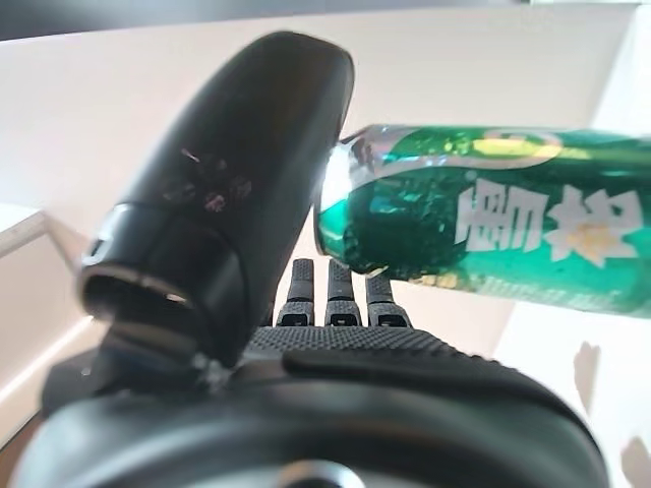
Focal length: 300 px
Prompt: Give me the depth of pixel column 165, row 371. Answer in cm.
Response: Around 4.9 centimeters.

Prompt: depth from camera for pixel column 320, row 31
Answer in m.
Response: Looks like 0.260 meters.

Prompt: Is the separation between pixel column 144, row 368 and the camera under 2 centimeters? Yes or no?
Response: no

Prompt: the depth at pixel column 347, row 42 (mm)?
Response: Roughly 256 millimeters from the viewpoint.

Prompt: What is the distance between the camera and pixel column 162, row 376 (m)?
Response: Estimated at 0.049 meters.

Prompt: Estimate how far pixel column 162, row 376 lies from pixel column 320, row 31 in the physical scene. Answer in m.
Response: My estimate is 0.293 meters.

